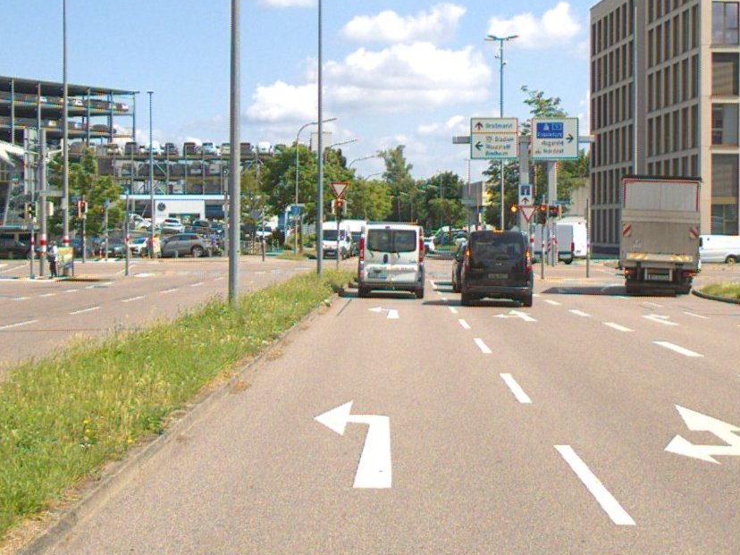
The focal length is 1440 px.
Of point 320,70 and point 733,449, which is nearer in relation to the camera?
point 733,449

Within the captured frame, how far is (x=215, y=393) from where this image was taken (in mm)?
13677

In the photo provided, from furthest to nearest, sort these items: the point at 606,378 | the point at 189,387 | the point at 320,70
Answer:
the point at 320,70 → the point at 606,378 → the point at 189,387

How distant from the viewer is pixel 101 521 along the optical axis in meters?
7.96

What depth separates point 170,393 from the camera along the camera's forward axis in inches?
475

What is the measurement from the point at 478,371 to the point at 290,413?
4569 mm

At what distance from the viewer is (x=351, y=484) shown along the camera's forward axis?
9.26 meters

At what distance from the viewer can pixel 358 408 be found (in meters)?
13.5

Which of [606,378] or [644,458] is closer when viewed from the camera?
[644,458]

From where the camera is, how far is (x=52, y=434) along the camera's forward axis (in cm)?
988

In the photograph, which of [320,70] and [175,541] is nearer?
[175,541]

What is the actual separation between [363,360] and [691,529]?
1079cm

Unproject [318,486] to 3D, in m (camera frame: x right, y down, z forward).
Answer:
(-0.33, 1.27, 9.28)

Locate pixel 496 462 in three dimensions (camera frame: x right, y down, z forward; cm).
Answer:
(90, 125, 1025)

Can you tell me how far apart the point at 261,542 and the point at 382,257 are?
32244 mm

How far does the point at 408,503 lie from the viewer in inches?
343

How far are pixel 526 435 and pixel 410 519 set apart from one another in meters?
3.48

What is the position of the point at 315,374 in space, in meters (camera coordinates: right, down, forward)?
(-0.63, 1.06, 16.64)

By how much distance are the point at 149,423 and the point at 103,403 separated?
46.7 inches

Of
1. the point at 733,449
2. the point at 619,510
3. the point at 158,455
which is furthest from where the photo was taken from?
the point at 733,449

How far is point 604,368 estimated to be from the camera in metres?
17.7

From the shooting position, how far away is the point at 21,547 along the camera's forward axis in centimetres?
680

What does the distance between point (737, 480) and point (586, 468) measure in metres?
1.04
